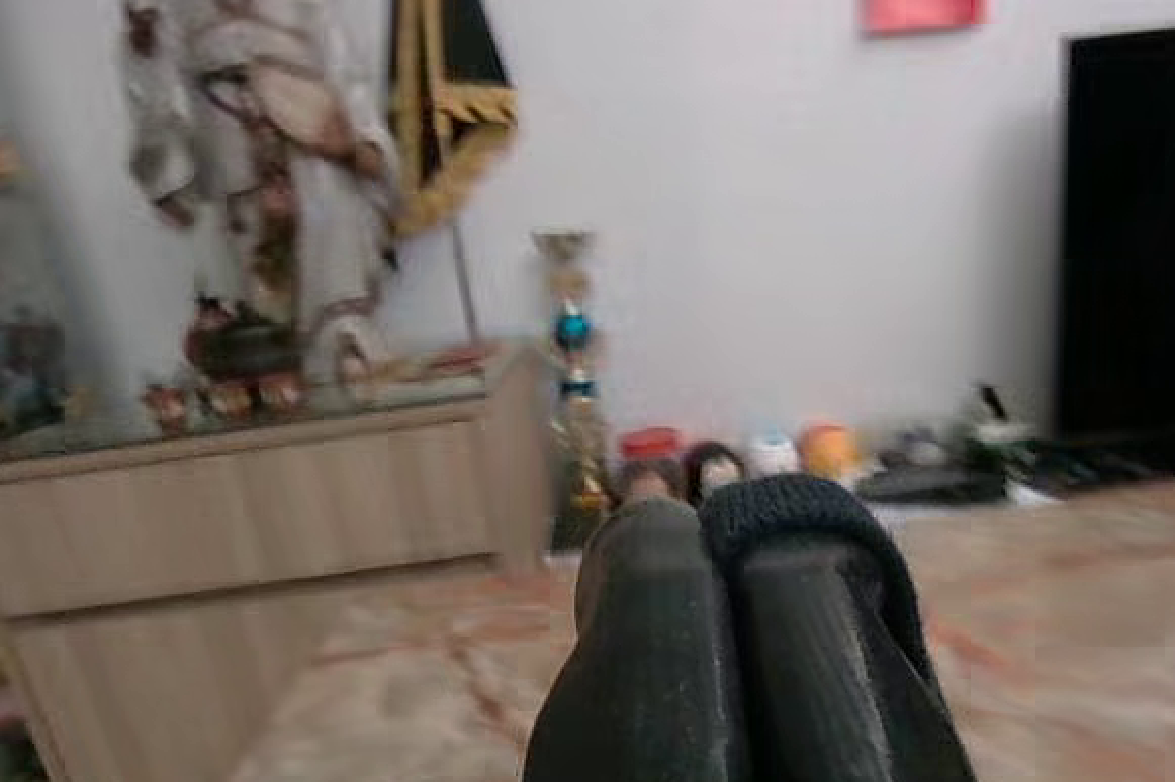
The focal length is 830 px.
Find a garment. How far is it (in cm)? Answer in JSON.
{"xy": [253, 100], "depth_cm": 110.3}
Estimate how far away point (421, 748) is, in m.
0.484
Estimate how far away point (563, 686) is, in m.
0.078
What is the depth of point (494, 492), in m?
0.886
